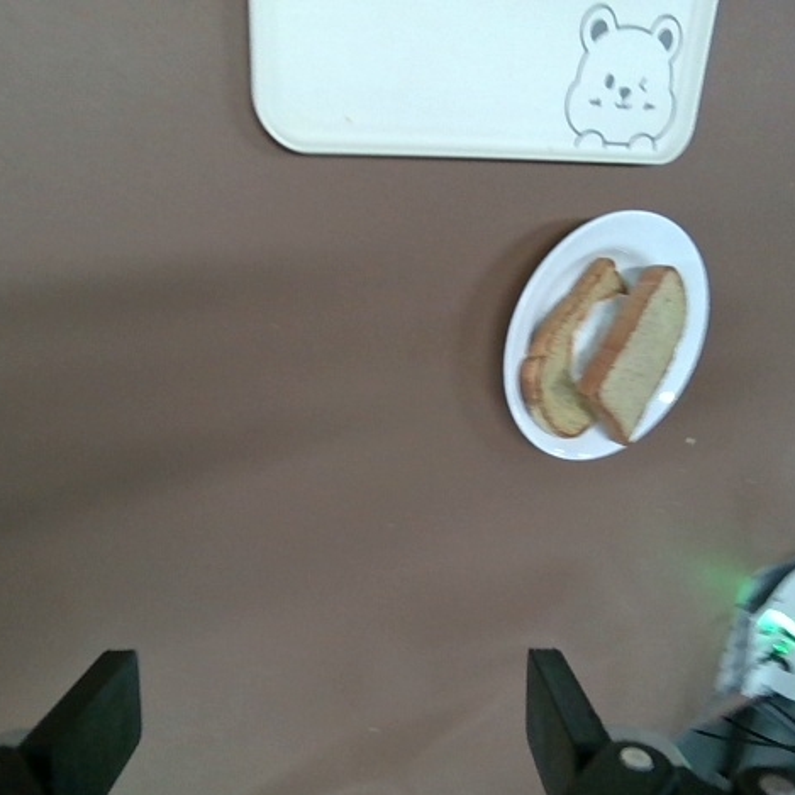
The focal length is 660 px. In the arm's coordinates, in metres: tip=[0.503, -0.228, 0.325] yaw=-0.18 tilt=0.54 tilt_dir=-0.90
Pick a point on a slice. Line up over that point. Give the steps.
Slice: at (629, 365)
Where the gripper would land: (157, 323)
Gap right in the picture: about 0.353 m
Gap up in the picture: about -0.066 m
Picture right, in the arm's axes = (cos(yaw), sin(yaw)) = (cos(-0.18), sin(-0.18)) = (0.984, -0.179)
Picture up, in the arm's axes = (-sin(yaw), cos(yaw)) = (0.179, 0.984)
Move = gap right * picture right + gap up * picture up = 0.353 * (0.984, -0.179) + (-0.066) * (0.179, 0.984) = (0.336, -0.128) m
Target = tip + move = (0.503, -0.228) + (0.336, -0.128) = (0.839, -0.356) m
Length of the move = sqrt(0.336^2 + (-0.128)^2) = 0.360 m
Lined up before the move (within 0.02 m)? 0.360 >= 0.02, so no
